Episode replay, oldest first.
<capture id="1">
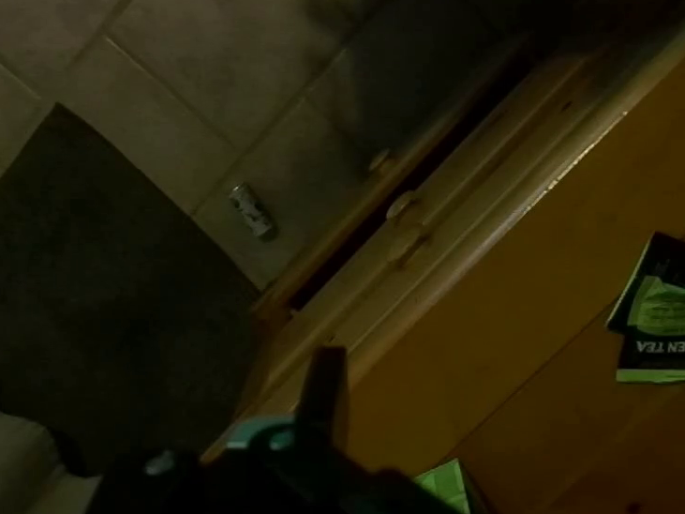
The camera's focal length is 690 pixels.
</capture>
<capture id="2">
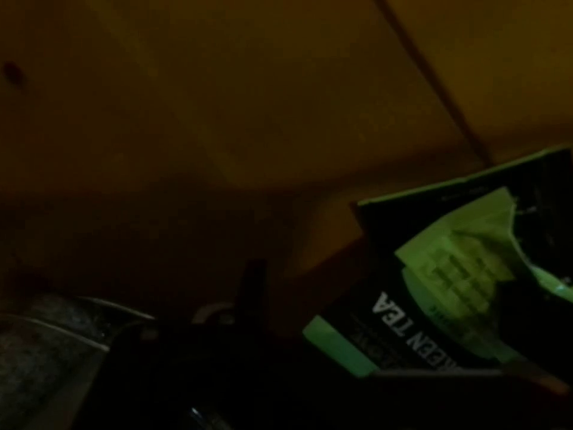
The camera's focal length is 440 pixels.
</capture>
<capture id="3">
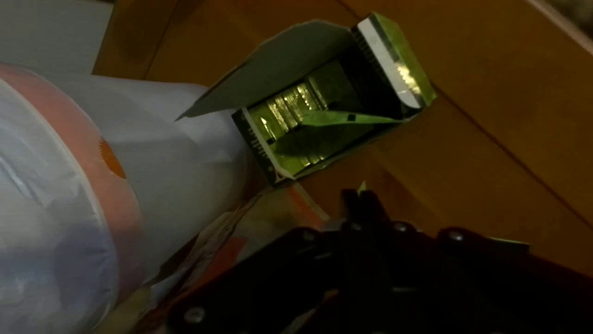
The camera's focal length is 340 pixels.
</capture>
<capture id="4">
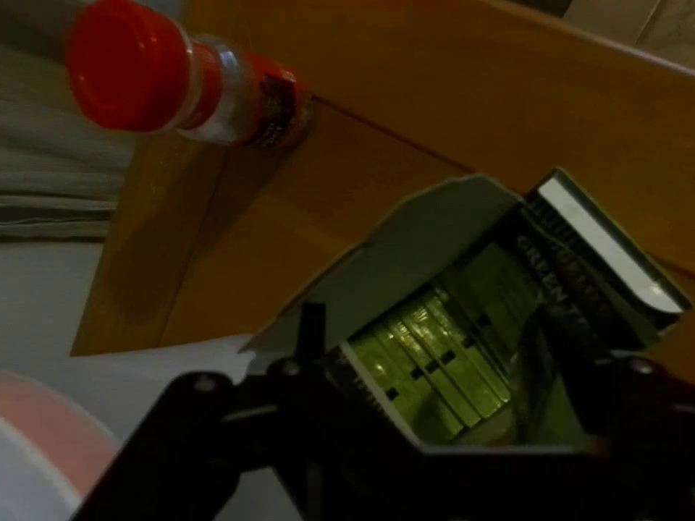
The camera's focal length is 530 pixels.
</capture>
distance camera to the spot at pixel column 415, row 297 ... 0.26 m
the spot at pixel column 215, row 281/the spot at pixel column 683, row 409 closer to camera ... The spot at pixel column 683, row 409
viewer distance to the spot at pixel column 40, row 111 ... 0.72 m
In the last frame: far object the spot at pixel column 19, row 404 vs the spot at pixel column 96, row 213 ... The spot at pixel column 96, row 213
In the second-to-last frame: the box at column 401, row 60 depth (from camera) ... 0.21 m
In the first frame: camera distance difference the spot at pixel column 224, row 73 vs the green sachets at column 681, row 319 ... 0.79 m
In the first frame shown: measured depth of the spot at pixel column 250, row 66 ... 1.19 m
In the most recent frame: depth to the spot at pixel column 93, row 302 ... 0.42 m
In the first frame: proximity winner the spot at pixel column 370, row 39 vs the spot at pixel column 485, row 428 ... The spot at pixel column 485, row 428
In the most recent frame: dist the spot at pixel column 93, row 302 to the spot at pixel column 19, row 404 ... 0.26 m
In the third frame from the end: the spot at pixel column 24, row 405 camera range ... 0.16 m
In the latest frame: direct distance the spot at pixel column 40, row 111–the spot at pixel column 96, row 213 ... 0.22 m
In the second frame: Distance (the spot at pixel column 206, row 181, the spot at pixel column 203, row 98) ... 0.03 m
